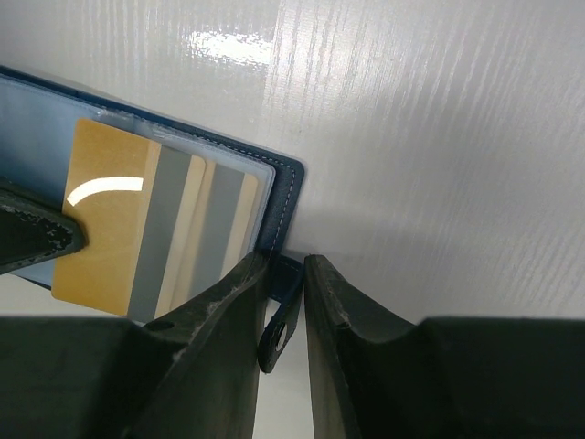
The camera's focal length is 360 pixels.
Q: In the camera's view, shifting the gripper which way, right or left, would narrow the sideways gap to the gold card at (x=101, y=229)?
A) right
B) left
A: B) left
Q: Which vertical edge of the picture, left or right, is nearest to the gold card at (x=101, y=229)?
A) right
B) left
A: B) left
